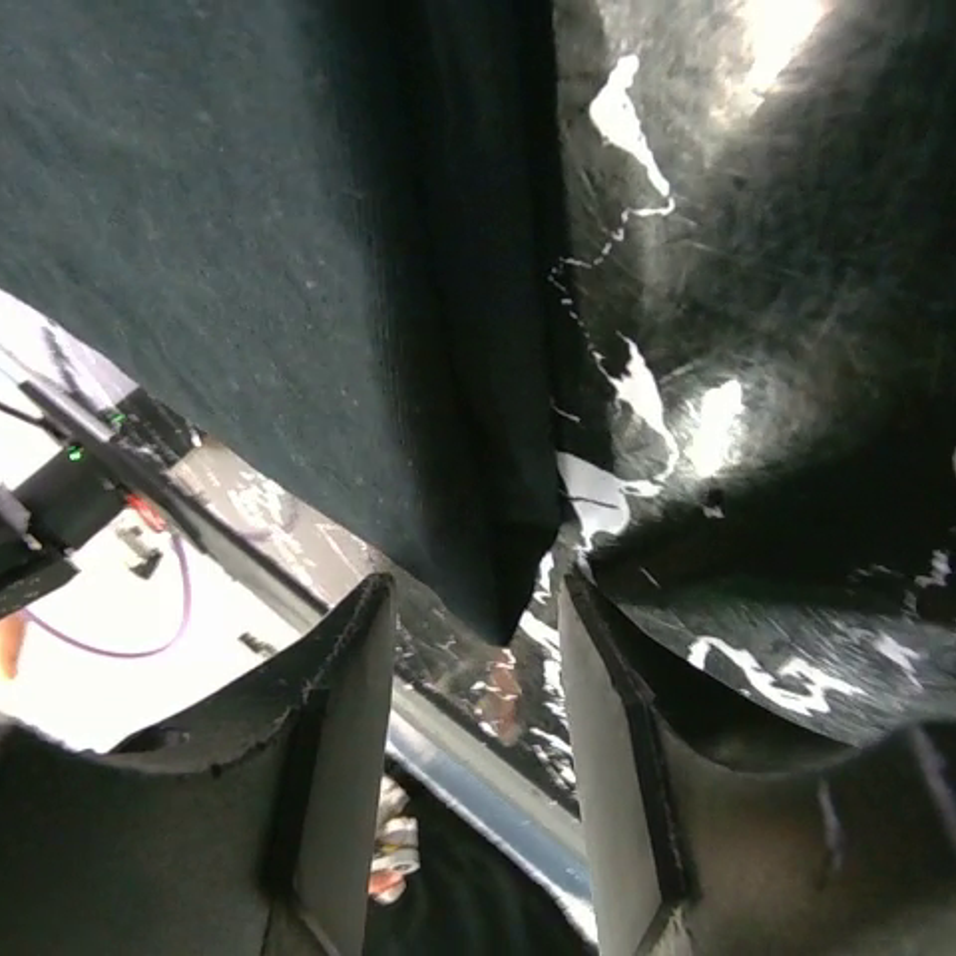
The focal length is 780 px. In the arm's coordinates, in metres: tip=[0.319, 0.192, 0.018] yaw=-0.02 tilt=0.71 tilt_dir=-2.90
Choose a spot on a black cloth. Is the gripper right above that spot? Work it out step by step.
Black cloth: at (271, 204)
Where the gripper would land: (519, 540)
Gap right in the image ≈ -0.027 m
Gap up in the image ≈ 0.078 m
Image right, in the arm's axes = (cos(yaw), sin(yaw)) = (cos(-0.02), sin(-0.02)) = (1.000, -0.020)
Image up, in the arm's axes = (-sin(yaw), cos(yaw)) = (0.020, 1.000)
Move = gap right × image right + gap up × image up = -0.027 × (1.000, -0.020) + 0.078 × (0.020, 1.000) = (-0.025, 0.079) m
Target = tip + move = (0.319, 0.192) + (-0.025, 0.079) = (0.294, 0.271) m
Distance to move = √((-0.025)² + 0.079²) = 0.083 m
Lined up (within 0.02 m)? 0.083 ≥ 0.02, so no
